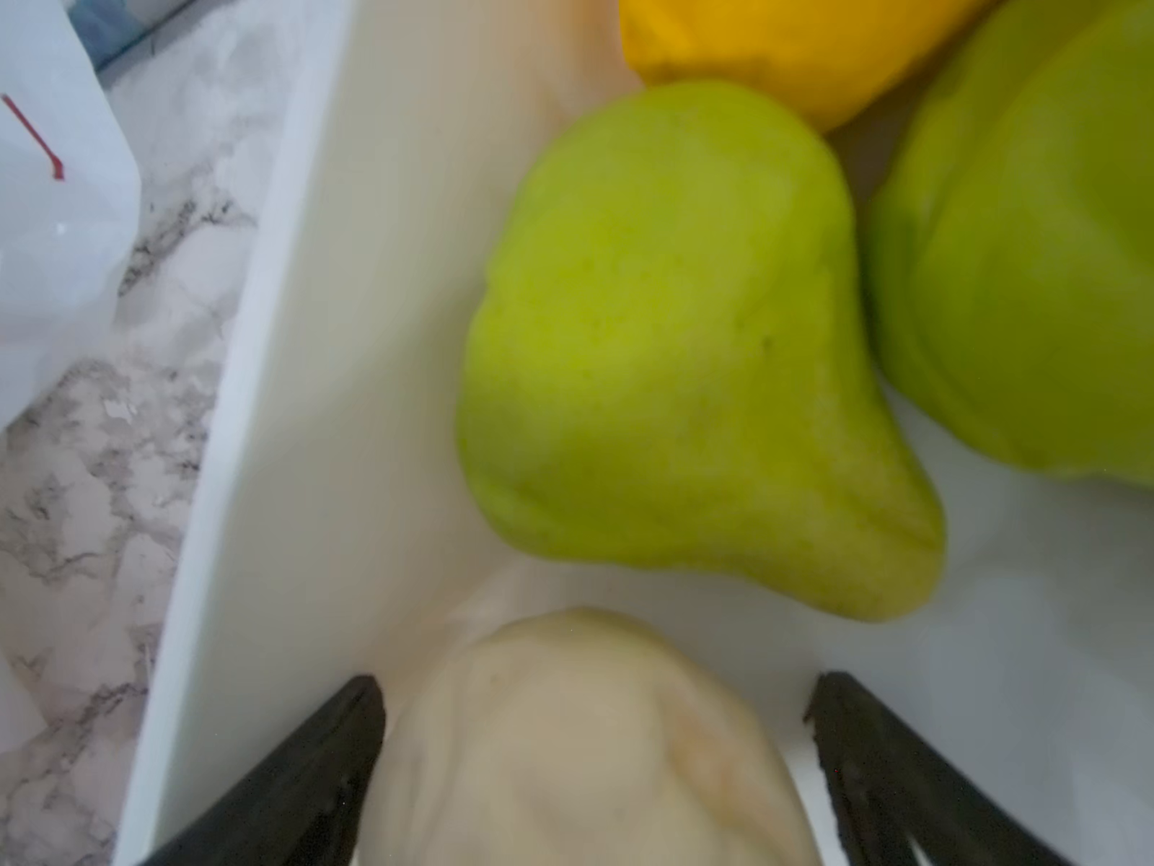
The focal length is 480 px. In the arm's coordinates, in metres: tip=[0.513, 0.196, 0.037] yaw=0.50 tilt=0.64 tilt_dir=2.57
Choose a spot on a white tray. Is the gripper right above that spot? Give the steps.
White tray: pixel (1080, 669)
Going straight down, the gripper lands at: (621, 664)
Offset right in the image ≈ 0.086 m
Offset up in the image ≈ 0.010 m
Image right, in the arm's axes = (cos(yaw), sin(yaw)) = (cos(0.50), sin(0.50)) = (0.878, 0.479)
Image up, in the arm's axes = (-sin(yaw), cos(yaw)) = (-0.479, 0.878)
Move = offset right × image right + offset up × image up = 0.086 × (0.878, 0.479) + 0.010 × (-0.479, 0.878) = (0.071, 0.050) m
New position = tip + move = (0.513, 0.196) + (0.071, 0.050) = (0.584, 0.246) m
Distance to move = √(0.071² + 0.050²) = 0.087 m
Lined up (within 0.02 m)? 0.087 ≥ 0.02, so no
